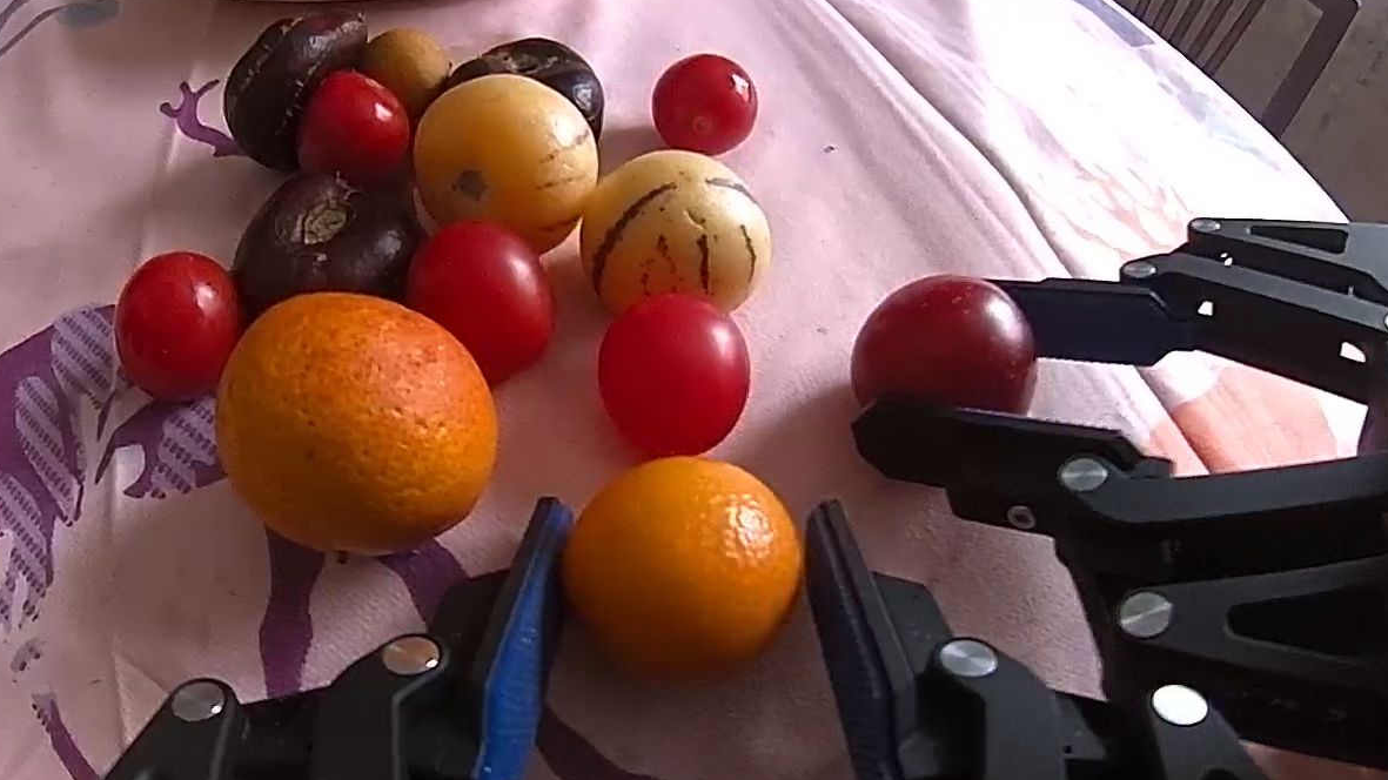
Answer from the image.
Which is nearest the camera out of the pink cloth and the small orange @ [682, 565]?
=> The small orange
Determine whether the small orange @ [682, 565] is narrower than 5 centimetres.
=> Yes
